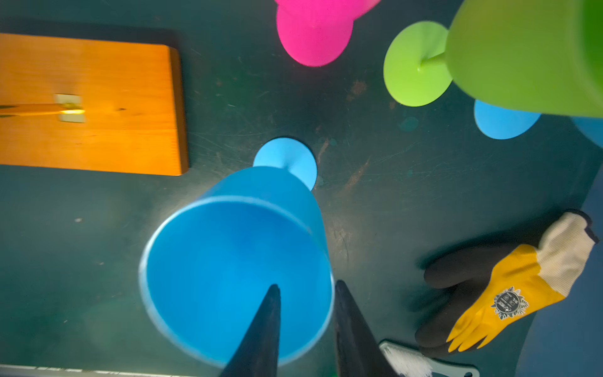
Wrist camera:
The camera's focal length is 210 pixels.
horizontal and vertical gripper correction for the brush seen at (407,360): Right: 153 millimeters, then down: 275 millimeters.
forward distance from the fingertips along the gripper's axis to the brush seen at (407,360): 103 millimeters.
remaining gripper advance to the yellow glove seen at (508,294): 113 millimeters.
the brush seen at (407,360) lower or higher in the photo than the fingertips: Lower.
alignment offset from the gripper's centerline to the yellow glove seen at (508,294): Right: 253 millimeters, then down: 150 millimeters.
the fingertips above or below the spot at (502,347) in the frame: Above.
